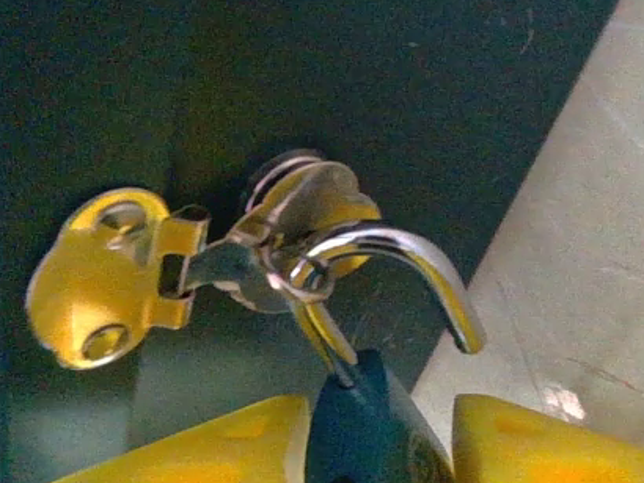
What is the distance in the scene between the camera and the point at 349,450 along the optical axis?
0.08 meters

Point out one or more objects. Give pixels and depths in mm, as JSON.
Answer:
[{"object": "brass hasp", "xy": [110, 279], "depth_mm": 67}, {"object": "box", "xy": [267, 5], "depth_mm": 56}, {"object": "padlock", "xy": [406, 256], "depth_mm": 69}]

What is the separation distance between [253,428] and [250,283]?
2.2 centimetres

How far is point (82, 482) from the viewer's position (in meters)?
0.07

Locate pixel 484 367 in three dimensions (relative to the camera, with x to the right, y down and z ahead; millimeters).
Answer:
(29, 22, 110)

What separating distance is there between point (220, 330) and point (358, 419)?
0.071 feet

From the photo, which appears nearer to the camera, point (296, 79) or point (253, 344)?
point (296, 79)

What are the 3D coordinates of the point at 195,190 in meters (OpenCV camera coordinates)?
(-0.013, -0.005, 0.065)

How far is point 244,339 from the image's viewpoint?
8.8 cm

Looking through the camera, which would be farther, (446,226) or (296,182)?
(446,226)

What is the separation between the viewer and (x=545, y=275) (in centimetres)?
9.5

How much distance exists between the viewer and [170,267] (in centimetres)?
7.1

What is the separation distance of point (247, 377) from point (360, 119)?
0.04 metres

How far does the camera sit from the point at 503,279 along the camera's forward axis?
4.04 inches

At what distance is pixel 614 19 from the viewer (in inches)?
3.08

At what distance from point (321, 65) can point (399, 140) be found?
17mm

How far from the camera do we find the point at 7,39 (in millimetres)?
50
